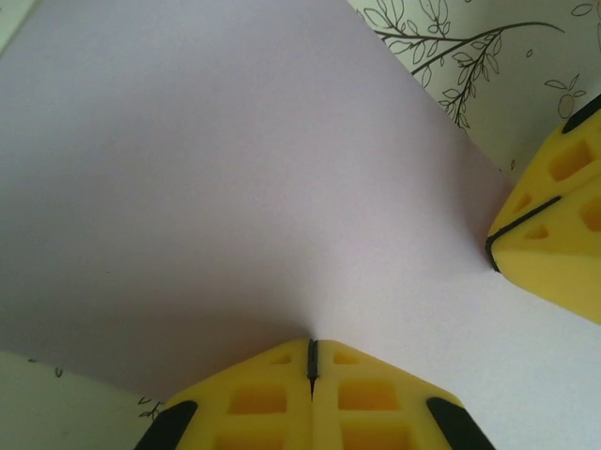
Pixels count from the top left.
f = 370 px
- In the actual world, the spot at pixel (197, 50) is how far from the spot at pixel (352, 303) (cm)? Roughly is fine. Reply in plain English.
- 7 centimeters
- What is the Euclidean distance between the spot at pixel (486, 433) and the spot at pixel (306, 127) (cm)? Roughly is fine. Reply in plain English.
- Best guess: 13 centimeters.
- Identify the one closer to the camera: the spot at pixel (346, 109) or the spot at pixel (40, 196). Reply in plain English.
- the spot at pixel (40, 196)
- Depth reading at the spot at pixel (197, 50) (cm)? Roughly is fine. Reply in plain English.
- I'd estimate 7 centimeters.
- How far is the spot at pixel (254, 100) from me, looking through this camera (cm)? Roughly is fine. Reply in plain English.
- About 8 centimeters from the camera.
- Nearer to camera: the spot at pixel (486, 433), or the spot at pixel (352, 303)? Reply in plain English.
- It's the spot at pixel (352, 303).
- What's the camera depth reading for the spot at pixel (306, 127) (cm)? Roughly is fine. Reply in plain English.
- I'd say 9 centimeters.
